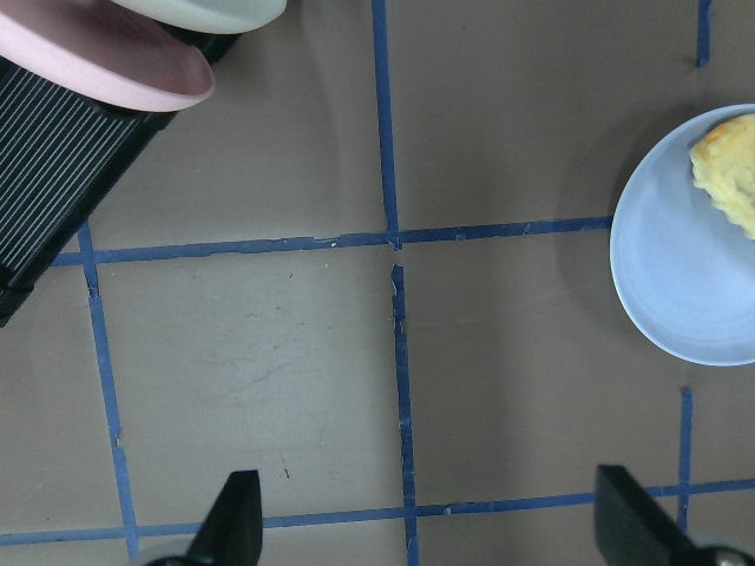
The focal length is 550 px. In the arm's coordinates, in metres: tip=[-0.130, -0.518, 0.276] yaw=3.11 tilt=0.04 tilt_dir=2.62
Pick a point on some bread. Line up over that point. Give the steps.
Bread: at (722, 156)
Going straight down, the gripper lands at: (385, 310)
Gap right in the picture ≈ 0.241 m
Gap up in the picture ≈ 0.114 m
Picture right, in the arm's axes = (cos(yaw), sin(yaw)) = (cos(3.11), sin(3.11)) = (-1.000, 0.032)
Picture up, in the arm's axes = (-sin(yaw), cos(yaw)) = (-0.032, -1.000)
Move = gap right × picture right + gap up × picture up = 0.241 × (-1.000, 0.032) + 0.114 × (-0.032, -1.000) = (-0.245, -0.106) m
Target = tip + move = (-0.130, -0.518) + (-0.245, -0.106) = (-0.375, -0.624) m
Length of the move = √((-0.245)² + (-0.106)²) = 0.267 m
Lined up before moving (within 0.02 m)? 0.267 ≥ 0.02, so no
